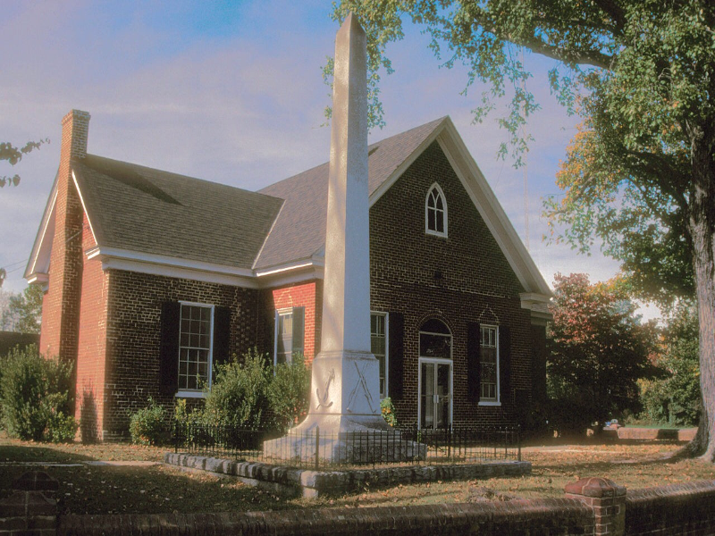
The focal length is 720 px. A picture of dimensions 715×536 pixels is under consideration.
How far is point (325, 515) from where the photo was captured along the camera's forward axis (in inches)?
213

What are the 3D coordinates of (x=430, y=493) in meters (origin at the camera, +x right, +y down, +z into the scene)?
(0.85, 2.65, 8.44)

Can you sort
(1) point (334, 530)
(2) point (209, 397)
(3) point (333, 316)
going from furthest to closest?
(2) point (209, 397) > (3) point (333, 316) > (1) point (334, 530)

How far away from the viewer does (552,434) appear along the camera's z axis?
22797 mm

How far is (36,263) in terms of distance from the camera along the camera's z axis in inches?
846

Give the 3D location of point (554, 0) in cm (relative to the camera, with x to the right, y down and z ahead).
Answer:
(428, -581, 1562)

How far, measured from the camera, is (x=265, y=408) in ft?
51.5

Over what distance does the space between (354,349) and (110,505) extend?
4.24 meters

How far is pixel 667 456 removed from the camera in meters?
15.0

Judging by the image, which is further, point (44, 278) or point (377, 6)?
point (44, 278)

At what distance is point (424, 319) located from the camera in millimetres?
19031

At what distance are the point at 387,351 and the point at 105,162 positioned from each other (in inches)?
371

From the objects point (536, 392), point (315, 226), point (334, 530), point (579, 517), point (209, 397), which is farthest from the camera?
point (536, 392)

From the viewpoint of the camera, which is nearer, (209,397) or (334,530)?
(334,530)

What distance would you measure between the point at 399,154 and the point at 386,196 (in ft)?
4.77

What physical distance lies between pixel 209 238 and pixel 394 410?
21.6ft

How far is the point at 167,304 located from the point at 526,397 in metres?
10.8

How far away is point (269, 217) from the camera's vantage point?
21.8m

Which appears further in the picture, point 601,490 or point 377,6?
point 377,6

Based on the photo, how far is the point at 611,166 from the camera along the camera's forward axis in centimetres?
1717

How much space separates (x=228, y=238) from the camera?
19.5 m

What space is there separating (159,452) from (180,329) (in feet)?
12.7

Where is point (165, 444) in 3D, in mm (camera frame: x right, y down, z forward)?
(-4320, 3977, 16219)
